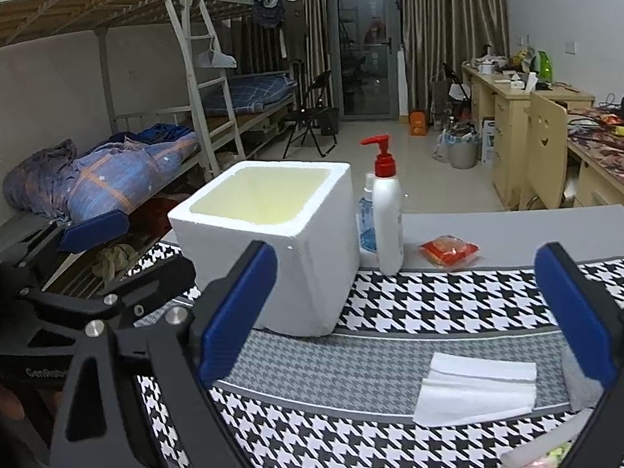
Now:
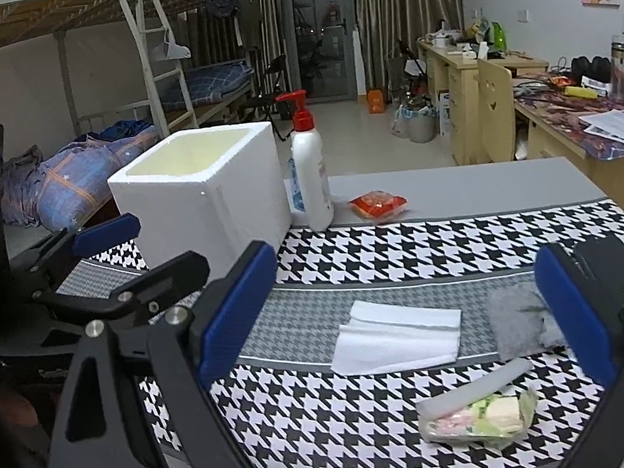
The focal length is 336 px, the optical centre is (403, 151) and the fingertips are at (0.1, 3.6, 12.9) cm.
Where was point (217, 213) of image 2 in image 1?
[303, 267]
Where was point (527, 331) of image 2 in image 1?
[596, 383]
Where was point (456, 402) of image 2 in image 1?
[535, 451]
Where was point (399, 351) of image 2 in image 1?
[480, 403]
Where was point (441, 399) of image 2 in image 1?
[522, 448]
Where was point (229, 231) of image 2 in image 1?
[311, 283]
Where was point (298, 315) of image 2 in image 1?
[375, 365]
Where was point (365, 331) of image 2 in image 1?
[447, 384]
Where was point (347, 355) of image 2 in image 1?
[429, 408]
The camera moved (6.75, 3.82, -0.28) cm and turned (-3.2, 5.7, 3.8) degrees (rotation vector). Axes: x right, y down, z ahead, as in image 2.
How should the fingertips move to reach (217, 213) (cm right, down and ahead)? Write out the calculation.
Match in image 1: (303, 267)
Lens distortion: too large to triangulate
Depth ≈ 28.9 cm
Right of the camera ≈ -18.3 cm
Down from the camera ≈ 6.1 cm
Offset = (right, down, depth) − fingertips = (-18.3, 6.1, 28.9) − (0.1, 3.6, 12.9) = (-18.4, 2.5, 16.0) cm
Would the fingertips close on that exact spot? no
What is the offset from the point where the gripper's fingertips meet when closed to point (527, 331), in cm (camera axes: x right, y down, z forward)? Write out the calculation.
Match in image 1: (596, 383)
Lens distortion: too large to triangulate
Depth ≈ 26.6 cm
Right of the camera ≈ 11.5 cm
Down from the camera ≈ 16.9 cm
Offset = (right, down, depth) − fingertips = (11.5, 16.9, 26.6) − (0.1, 3.6, 12.9) = (11.4, 13.3, 13.7) cm
Would the fingertips close on that exact spot? no
